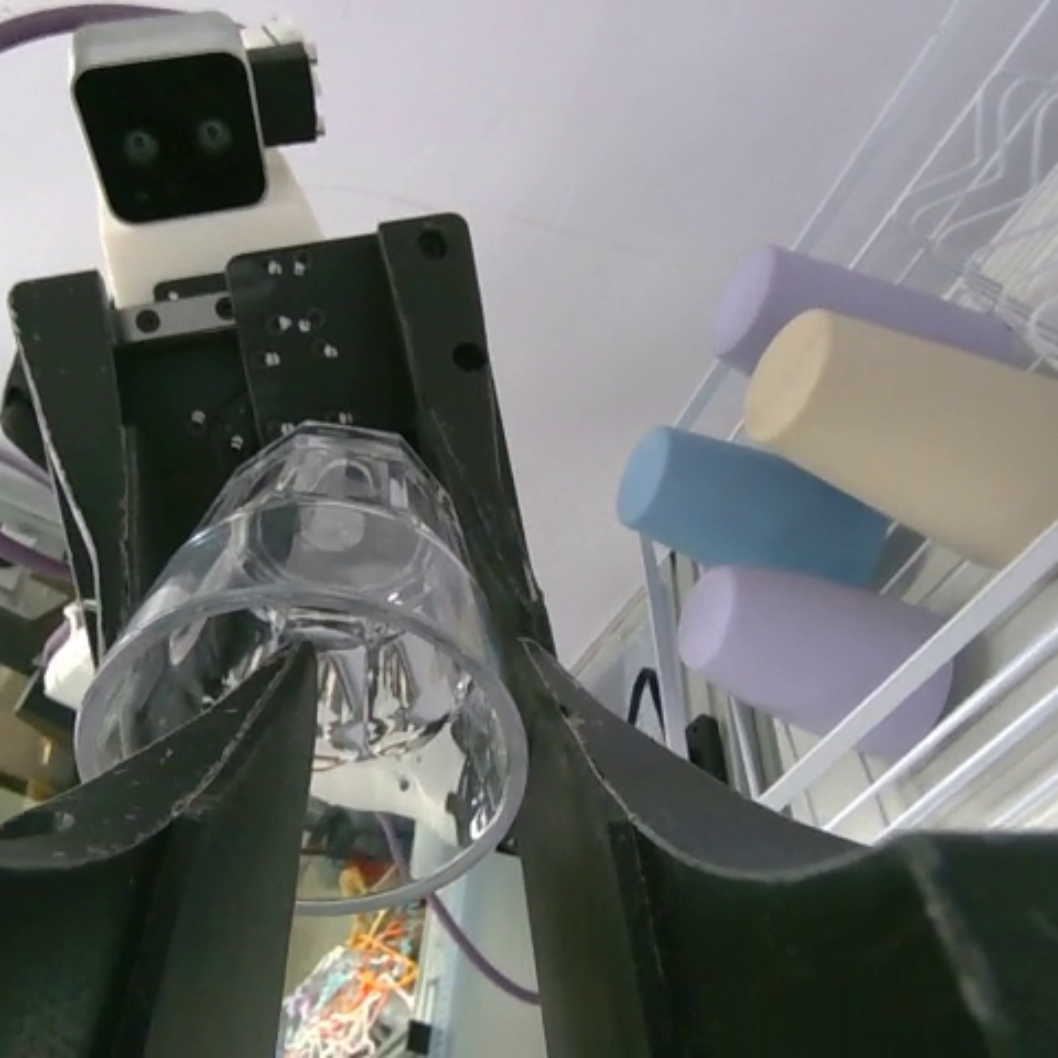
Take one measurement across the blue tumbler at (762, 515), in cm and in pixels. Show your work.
Real size ≈ 14.3 cm
Edges: (621, 479), (881, 546)
Apparent size = sqrt((881 - 621)^2 + (546 - 479)^2) = 268 px
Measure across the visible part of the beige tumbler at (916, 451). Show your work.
Real size ≈ 7.2 cm
Edges: (885, 512), (968, 354)
Apparent size = sqrt((968 - 885)^2 + (512 - 354)^2) = 178 px
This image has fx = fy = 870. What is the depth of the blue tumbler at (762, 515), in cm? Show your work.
Distance from the camera = focal length * real size / apparent size = 870 * 14.3 / 268 = 46.4 cm
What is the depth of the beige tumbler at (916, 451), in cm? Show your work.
Distance from the camera = focal length * real size / apparent size = 870 * 7.2 / 178 = 35.2 cm
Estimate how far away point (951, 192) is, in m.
0.486
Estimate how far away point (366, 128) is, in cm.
59.6
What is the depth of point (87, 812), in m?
0.075
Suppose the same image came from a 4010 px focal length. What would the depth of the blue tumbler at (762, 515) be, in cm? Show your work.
Distance from the camera = focal length * real size / apparent size = 4010 * 14.3 / 268 = 214.0 cm
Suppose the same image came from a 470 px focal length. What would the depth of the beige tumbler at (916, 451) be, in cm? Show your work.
Distance from the camera = focal length * real size / apparent size = 470 * 7.2 / 178 = 19.0 cm
